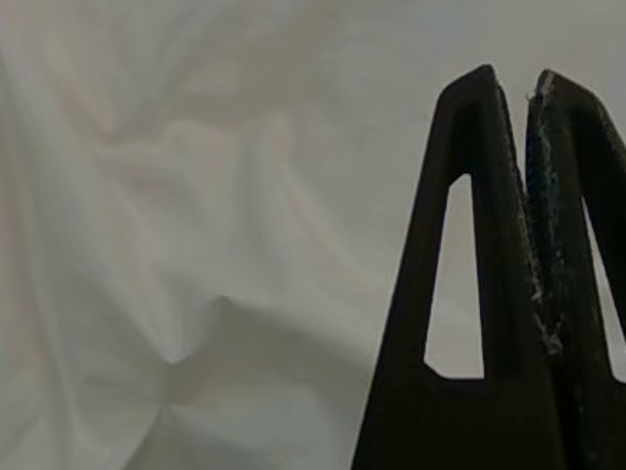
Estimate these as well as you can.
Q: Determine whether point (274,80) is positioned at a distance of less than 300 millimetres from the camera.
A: no
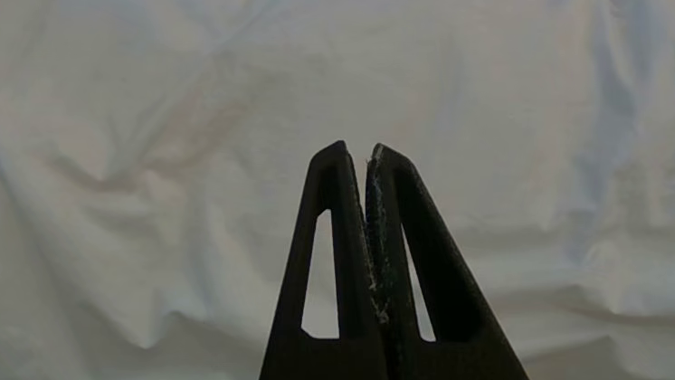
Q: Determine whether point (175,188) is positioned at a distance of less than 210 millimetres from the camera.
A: no
